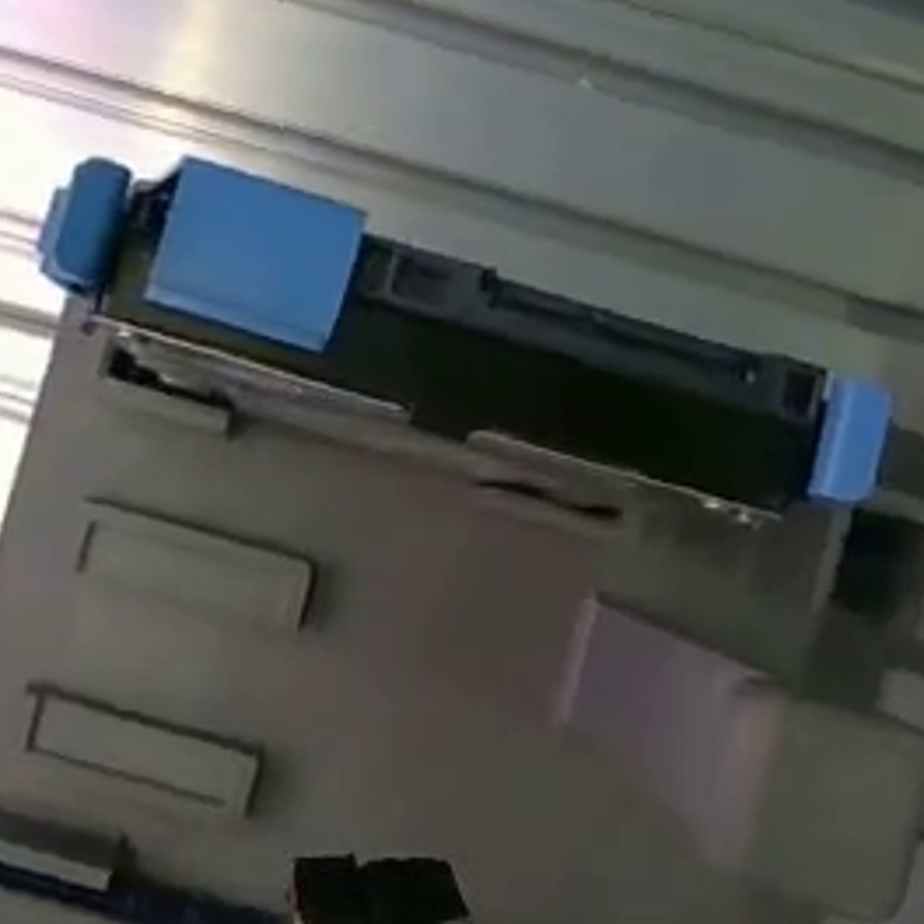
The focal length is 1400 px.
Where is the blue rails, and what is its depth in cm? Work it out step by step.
Pixel: (257, 264)
Opposite edges: (50, 204), (876, 482)
Apparent span = √((876 - 50)² + (482 - 204)²) = 872 px
Real span ≈ 11.5 cm
Depth = focal length · real span / apparent span = 1400 · 11.5 / 872 = 18.5 cm
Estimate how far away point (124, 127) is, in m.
0.350
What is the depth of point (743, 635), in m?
0.339
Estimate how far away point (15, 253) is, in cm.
34.9
